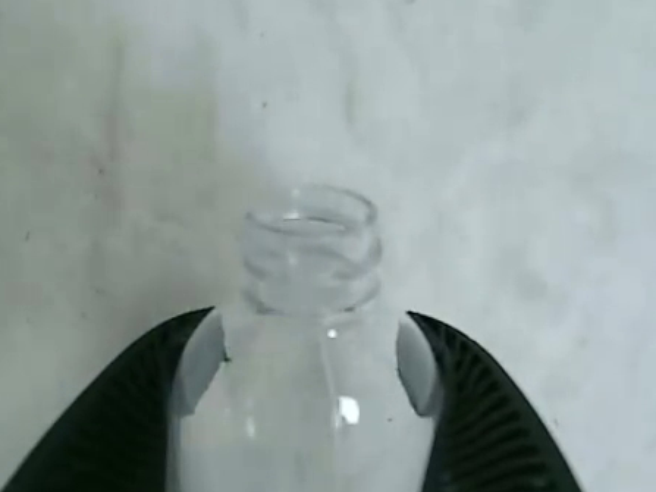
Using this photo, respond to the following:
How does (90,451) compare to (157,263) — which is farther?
(157,263)

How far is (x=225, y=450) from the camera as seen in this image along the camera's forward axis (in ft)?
0.505

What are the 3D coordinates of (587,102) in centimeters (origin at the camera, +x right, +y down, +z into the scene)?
(5.8, -3.2, 14.9)

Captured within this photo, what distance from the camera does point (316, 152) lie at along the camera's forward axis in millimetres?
146

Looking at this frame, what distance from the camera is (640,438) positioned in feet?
0.505

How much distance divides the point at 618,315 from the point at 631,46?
0.198 feet

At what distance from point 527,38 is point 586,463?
9.8 cm

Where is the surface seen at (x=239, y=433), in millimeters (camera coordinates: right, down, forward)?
(-20, 44, 153)

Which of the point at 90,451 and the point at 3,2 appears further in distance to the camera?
the point at 3,2

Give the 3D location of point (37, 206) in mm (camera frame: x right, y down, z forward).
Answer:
(-63, -9, 144)

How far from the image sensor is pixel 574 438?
153 millimetres

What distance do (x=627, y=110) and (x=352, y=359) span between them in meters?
0.083

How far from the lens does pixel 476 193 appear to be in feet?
0.488

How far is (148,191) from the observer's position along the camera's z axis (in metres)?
0.145

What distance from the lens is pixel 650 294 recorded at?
0.500 feet

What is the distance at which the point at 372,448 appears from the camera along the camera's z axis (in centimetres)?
15.4

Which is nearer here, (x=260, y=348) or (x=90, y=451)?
(x=90, y=451)

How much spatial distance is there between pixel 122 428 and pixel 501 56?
0.109 m

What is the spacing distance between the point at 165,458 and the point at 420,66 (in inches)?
3.85

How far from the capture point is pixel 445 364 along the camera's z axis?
0.373 ft

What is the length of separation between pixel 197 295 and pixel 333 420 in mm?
43
